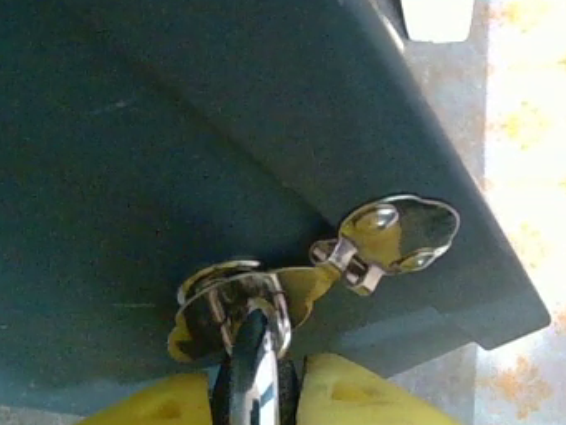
the spot at pixel 400,37 z distance from camera: 0.45 metres
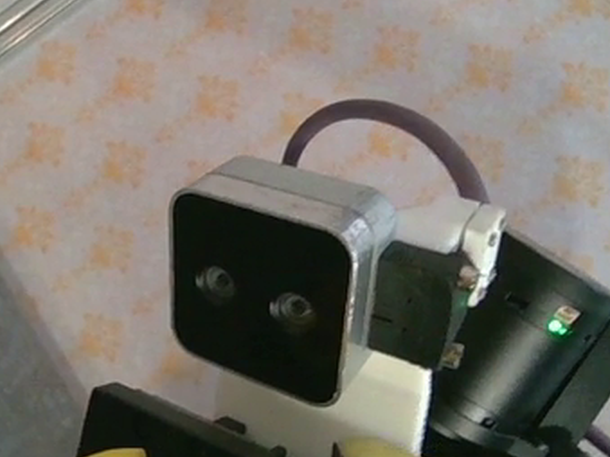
the spot at pixel 94,18 z distance from camera: 0.77 metres
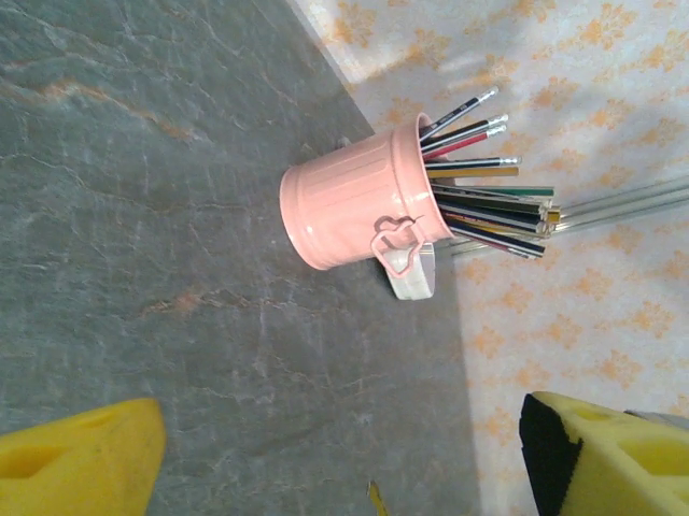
the spot at pixel 651,108 z distance from camera: 0.57 metres
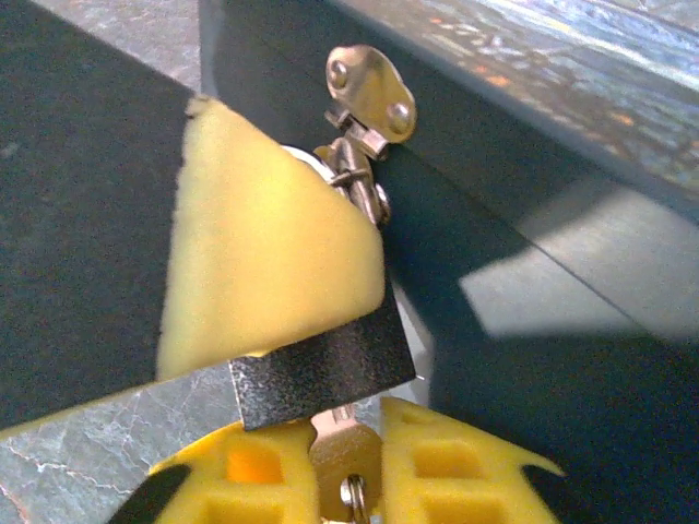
the spot at pixel 116,203 z distance from camera: 0.05 metres
